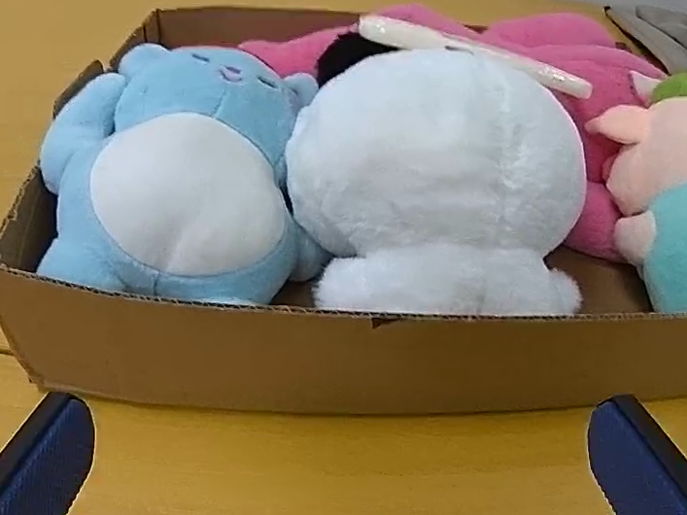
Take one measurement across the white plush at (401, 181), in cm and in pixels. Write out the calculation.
Physical span ≈ 15.0 cm
Edges: (287, 180), (585, 184)
Span in pixels = sqrt((585 - 287)^2 + (184 - 180)^2) = 298 px
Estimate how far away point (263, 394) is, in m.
0.266
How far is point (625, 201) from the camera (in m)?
0.343
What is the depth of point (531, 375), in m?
0.265
